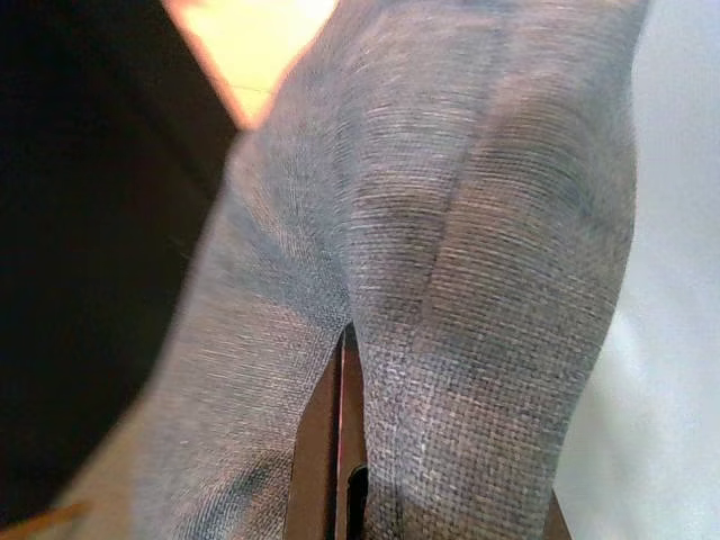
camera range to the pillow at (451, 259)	7 cm
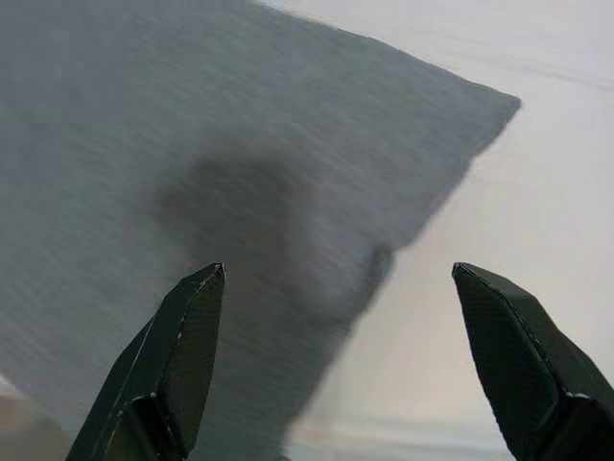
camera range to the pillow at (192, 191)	19 cm
